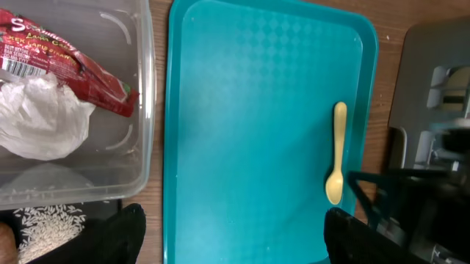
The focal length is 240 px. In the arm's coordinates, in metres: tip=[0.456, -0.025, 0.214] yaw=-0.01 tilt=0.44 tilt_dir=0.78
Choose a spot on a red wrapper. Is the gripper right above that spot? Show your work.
Red wrapper: pixel (38, 54)
Going straight down, the gripper lands at: (179, 135)
Error right in the image ≈ -0.134 m
Error up in the image ≈ 0.087 m
Image right, in the arm's axes = (cos(yaw), sin(yaw)) = (cos(-0.01), sin(-0.01)) = (1.000, -0.010)
Image up, in the arm's axes = (-sin(yaw), cos(yaw)) = (0.010, 1.000)
Move = error right * image right + error up * image up = -0.134 * (1.000, -0.010) + 0.087 * (0.010, 1.000) = (-0.133, 0.088) m
New position = tip + move = (0.456, -0.025) + (-0.133, 0.088) = (0.323, 0.063) m
Length of the move = sqrt((-0.133)^2 + 0.088^2) = 0.159 m
Lined up (within 0.02 m)? 0.159 >= 0.02, so no
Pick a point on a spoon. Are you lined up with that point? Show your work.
Spoon: pixel (333, 187)
Going straight down, the gripper lands at: (179, 135)
Error right in the image ≈ 0.235 m
Error up in the image ≈ -0.092 m
Image right, in the arm's axes = (cos(yaw), sin(yaw)) = (cos(-0.01), sin(-0.01)) = (1.000, -0.010)
Image up, in the arm's axes = (-sin(yaw), cos(yaw)) = (0.010, 1.000)
Move = error right * image right + error up * image up = 0.235 * (1.000, -0.010) + (-0.092) * (0.010, 1.000) = (0.234, -0.094) m
New position = tip + move = (0.456, -0.025) + (0.234, -0.094) = (0.690, -0.119) m
Length of the move = sqrt(0.234^2 + (-0.094)^2) = 0.252 m
Lined up (within 0.02 m)? 0.252 >= 0.02, so no
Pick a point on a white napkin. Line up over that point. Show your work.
White napkin: pixel (45, 114)
Going straight down, the gripper lands at: (179, 135)
Error right in the image ≈ -0.124 m
Error up in the image ≈ 0.031 m
Image right, in the arm's axes = (cos(yaw), sin(yaw)) = (cos(-0.01), sin(-0.01)) = (1.000, -0.010)
Image up, in the arm's axes = (-sin(yaw), cos(yaw)) = (0.010, 1.000)
Move = error right * image right + error up * image up = -0.124 * (1.000, -0.010) + 0.031 * (0.010, 1.000) = (-0.124, 0.032) m
New position = tip + move = (0.456, -0.025) + (-0.124, 0.032) = (0.332, 0.007) m
Length of the move = sqrt((-0.124)^2 + 0.032^2) = 0.128 m
Lined up already (within 0.02 m)? 0.128 >= 0.02, so no
